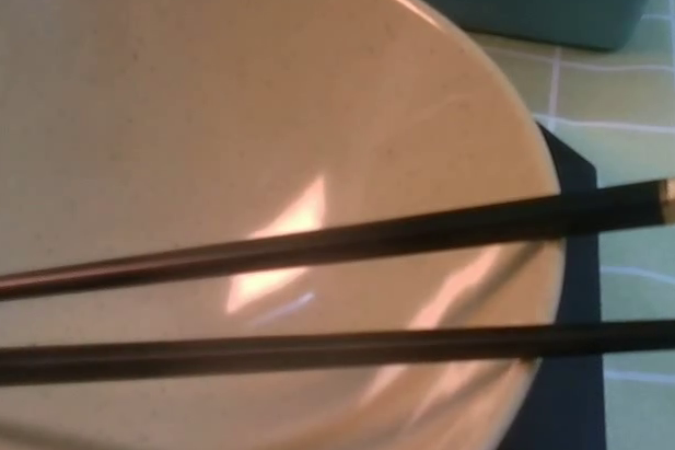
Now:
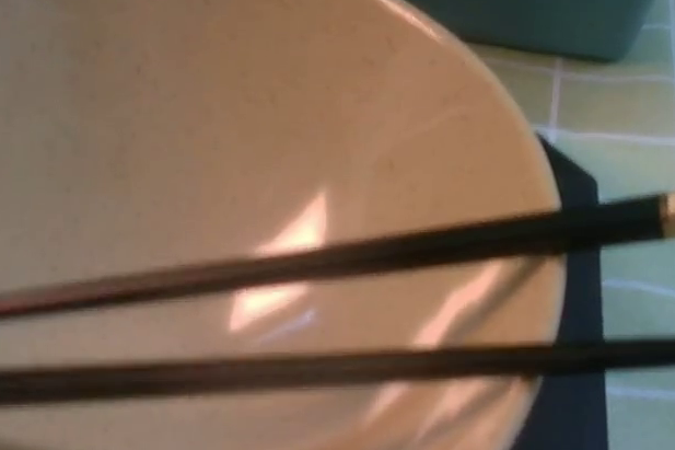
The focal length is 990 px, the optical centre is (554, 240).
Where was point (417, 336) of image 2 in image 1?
[414, 319]
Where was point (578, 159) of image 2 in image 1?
[577, 146]
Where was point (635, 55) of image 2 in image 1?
[633, 44]
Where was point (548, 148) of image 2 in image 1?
[547, 135]
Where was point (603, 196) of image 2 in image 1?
[601, 183]
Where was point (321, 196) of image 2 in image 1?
[319, 181]
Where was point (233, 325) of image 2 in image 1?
[230, 307]
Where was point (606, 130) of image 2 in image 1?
[605, 119]
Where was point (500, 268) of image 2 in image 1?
[499, 252]
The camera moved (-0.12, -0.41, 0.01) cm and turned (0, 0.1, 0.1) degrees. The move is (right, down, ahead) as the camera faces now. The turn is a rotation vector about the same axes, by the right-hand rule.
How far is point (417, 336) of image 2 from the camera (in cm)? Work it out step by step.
Same point in image 1: (414, 319)
Lens distortion: small
Corrected for the turn = (414, 319) rotated by (0, -0.1, -0.1) degrees = (412, 319)
Parallax in y = 319 - 336 = -17 px
Pixels from centre = 319 - 240 = 79 px
Depth = (focal length * move down - pixels from centre * move ahead) / parallax = (990 * (-0.41) - 79 * 0.01) / (-17) = (-405.9 - 0.79) / (-17) = -406.69 / (-17) = 23.9 cm
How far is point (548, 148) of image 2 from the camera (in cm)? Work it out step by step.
Same point in image 1: (547, 135)
Lens distortion: small
Corrected for the turn = (547, 135) rotated by (0, -0.1, -0.1) degrees = (545, 135)
Parallax in y = 135 - 148 = -13 px
Pixels from centre = 135 - 240 = -105 px
Depth = (focal length * move down - pixels from centre * move ahead) / parallax = (990 * (-0.41) - (-105) * 0.01) / (-13) = (-405.9 - (-1.05)) / (-13) = -404.85 / (-13) = 31.1 cm
